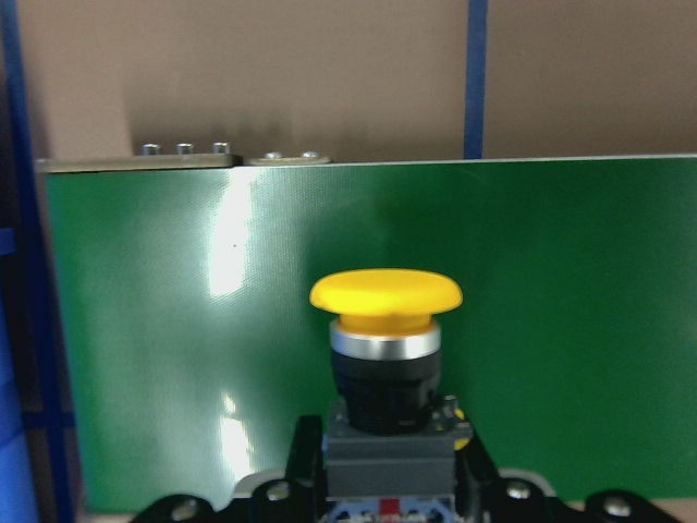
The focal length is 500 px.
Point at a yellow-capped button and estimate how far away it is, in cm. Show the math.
Position in the image: (381, 302)
Opposite edges: (312, 302), (461, 302)
Size in the image = 461 - 312 = 149 px
True size ~ 4.2 cm
Depth = focal length * true size / size in the image = 500 * 4.2 / 149 = 14.1 cm
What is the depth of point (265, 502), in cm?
10.9
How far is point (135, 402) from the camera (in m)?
0.219
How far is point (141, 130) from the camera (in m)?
0.265
